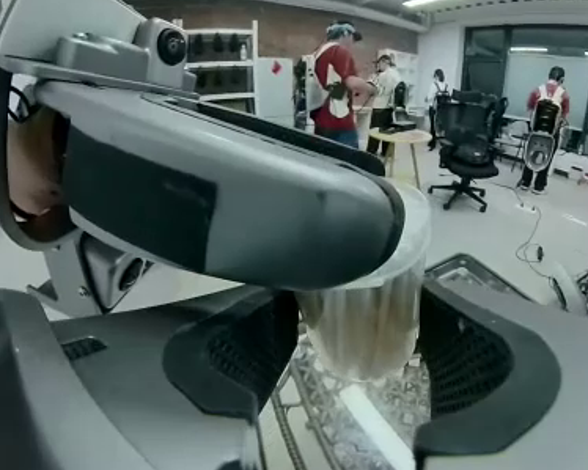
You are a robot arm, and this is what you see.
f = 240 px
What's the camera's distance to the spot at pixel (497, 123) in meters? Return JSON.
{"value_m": 2.62}
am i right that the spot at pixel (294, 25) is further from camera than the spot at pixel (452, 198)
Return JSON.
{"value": true}
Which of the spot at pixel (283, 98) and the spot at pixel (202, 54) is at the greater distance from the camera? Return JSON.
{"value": "spot at pixel (283, 98)"}
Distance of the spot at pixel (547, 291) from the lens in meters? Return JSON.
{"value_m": 1.00}
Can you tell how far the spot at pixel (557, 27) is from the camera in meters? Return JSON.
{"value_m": 1.22}
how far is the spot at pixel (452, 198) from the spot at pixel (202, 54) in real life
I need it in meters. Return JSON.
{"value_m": 3.39}
